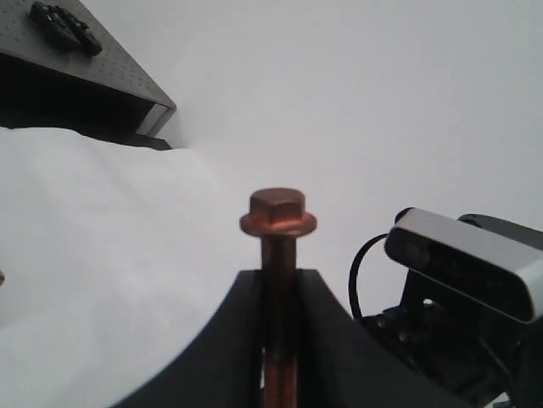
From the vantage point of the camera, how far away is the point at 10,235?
14.20 inches

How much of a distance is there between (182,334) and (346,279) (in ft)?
1.15

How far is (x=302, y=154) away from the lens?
72.9cm

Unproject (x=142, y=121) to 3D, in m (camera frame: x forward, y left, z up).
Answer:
(0.778, 0.241, 0.119)

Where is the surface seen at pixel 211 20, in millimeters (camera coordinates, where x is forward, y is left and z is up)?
(791, 113, 310)

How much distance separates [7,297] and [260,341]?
11.38 inches

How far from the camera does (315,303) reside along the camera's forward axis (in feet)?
0.31

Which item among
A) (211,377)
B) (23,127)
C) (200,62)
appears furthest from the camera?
(200,62)

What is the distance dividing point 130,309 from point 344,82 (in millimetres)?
492

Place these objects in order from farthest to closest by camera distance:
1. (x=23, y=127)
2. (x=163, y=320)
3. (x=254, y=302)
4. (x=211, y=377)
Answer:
1. (x=23, y=127)
2. (x=163, y=320)
3. (x=254, y=302)
4. (x=211, y=377)

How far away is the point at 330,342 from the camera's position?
7.9cm

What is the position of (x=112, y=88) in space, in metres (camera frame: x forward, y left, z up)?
(0.652, 0.247, 0.150)

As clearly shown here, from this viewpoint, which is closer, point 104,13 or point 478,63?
point 478,63

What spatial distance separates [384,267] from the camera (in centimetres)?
67.8

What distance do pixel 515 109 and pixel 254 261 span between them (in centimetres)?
45.1

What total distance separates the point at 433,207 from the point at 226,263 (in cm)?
32.9

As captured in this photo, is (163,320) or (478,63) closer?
(163,320)

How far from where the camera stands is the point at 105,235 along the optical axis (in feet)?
1.48

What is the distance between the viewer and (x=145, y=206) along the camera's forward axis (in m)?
0.56

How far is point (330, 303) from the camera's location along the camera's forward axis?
9.3 centimetres

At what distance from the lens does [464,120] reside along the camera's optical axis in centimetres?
63.8

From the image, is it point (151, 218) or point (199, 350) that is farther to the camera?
point (151, 218)

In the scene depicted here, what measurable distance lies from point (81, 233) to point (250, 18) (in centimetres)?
50.8
